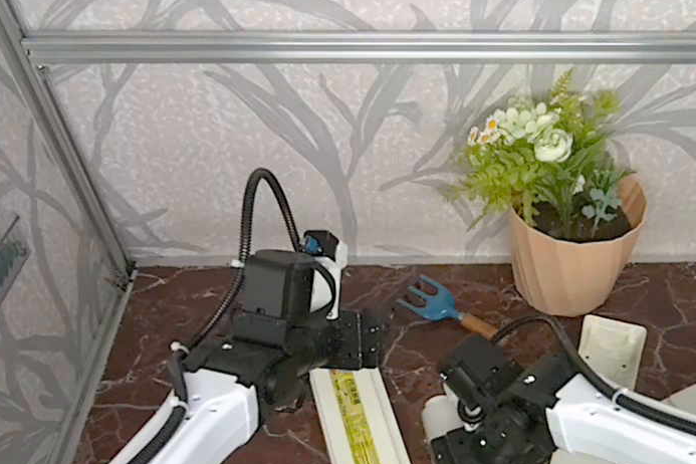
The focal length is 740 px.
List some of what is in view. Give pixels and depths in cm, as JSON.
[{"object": "potted green plant", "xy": [548, 163], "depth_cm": 93.3}]
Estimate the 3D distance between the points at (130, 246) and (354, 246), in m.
0.372
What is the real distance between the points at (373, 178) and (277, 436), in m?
0.423
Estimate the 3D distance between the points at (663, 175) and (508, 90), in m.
0.292
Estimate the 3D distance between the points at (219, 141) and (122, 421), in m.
0.429
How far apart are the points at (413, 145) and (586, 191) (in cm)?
26.5
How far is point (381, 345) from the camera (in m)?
0.794
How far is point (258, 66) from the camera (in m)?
1.005
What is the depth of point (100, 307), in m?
1.224
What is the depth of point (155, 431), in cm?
54.3
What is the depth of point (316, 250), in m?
0.772
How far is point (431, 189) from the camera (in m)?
1.169
